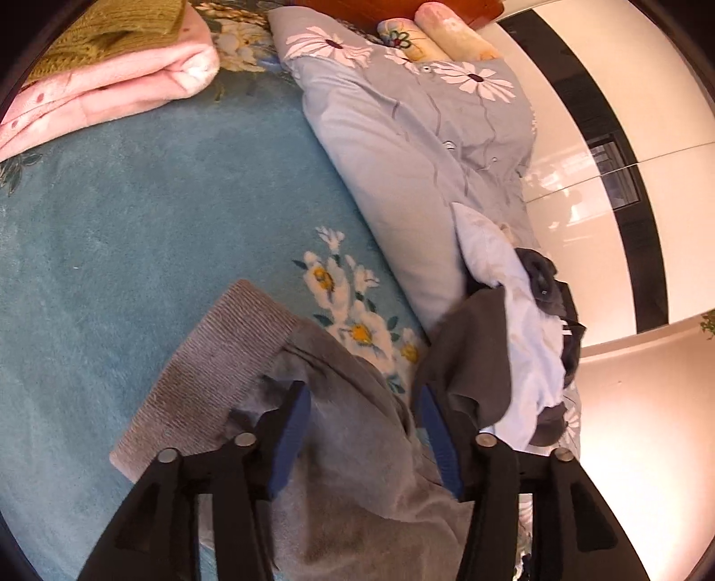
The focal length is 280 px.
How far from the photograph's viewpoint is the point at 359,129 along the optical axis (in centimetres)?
25.7

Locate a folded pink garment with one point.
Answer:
[111,90]

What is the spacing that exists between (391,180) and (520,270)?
0.210m

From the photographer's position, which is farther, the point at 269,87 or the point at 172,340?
the point at 269,87

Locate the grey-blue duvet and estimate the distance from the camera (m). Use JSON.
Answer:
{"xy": [402, 133], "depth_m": 0.293}

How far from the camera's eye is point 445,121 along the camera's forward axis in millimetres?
394

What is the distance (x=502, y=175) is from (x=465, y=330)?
31.46 inches

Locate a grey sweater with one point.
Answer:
(352, 429)

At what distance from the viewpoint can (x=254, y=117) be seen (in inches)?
9.02

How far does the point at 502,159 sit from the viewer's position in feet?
2.135

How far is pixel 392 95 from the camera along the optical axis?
0.950 ft

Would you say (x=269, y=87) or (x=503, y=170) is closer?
(x=269, y=87)

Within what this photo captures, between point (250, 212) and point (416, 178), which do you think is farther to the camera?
point (416, 178)

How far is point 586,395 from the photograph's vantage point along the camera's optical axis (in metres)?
2.161

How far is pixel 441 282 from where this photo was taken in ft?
0.992

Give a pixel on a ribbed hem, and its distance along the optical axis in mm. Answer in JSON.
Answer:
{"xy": [209, 384], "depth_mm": 133}

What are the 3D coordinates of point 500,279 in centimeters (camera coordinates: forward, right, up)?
(29.4, 16.4, 4.1)

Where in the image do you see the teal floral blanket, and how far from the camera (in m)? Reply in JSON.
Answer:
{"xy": [133, 233], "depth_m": 0.137}

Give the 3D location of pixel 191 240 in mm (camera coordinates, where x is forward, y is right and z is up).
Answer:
(170, -127, 54)

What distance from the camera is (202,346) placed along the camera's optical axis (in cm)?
13.3

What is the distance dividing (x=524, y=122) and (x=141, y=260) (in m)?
0.956
